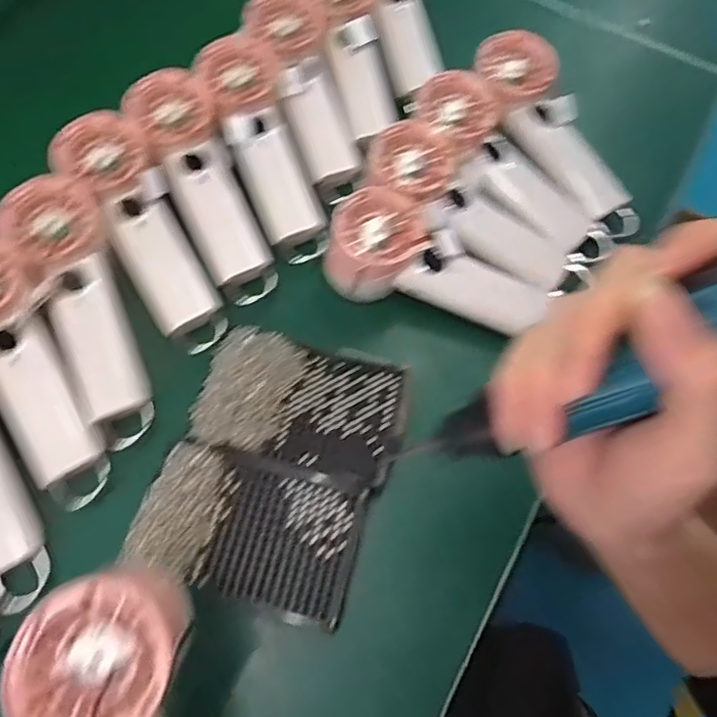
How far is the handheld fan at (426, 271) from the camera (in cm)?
44.4
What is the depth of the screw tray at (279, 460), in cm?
38.9
